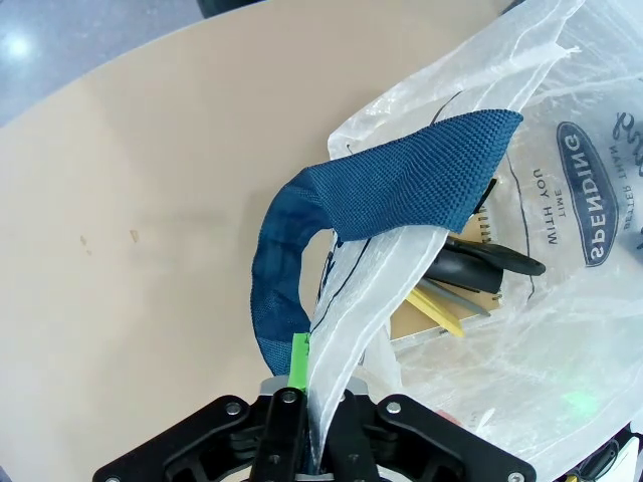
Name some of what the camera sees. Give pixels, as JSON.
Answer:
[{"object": "navy strap handle", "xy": [402, 192]}]

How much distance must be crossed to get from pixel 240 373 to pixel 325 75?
0.329 metres

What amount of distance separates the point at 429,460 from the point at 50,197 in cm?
42.2

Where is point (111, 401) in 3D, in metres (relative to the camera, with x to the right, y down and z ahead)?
(-0.225, 0.170, 0.338)

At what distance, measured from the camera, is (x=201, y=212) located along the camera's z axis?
362 mm

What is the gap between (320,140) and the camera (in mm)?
376

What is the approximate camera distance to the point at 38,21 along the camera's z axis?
0.866m

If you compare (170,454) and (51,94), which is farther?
(51,94)

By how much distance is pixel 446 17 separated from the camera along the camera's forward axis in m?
0.378

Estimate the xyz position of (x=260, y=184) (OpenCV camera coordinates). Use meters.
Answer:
(-0.054, -0.067, 0.370)

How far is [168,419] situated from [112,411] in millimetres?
68

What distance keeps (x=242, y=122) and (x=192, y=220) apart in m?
0.116

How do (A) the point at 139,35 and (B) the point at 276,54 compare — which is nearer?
(B) the point at 276,54

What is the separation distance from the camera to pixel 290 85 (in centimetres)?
36.3

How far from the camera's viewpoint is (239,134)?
1.200ft

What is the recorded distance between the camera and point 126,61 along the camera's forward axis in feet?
1.135

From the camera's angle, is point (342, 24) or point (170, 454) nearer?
point (170, 454)

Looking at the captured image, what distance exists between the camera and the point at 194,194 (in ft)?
1.183
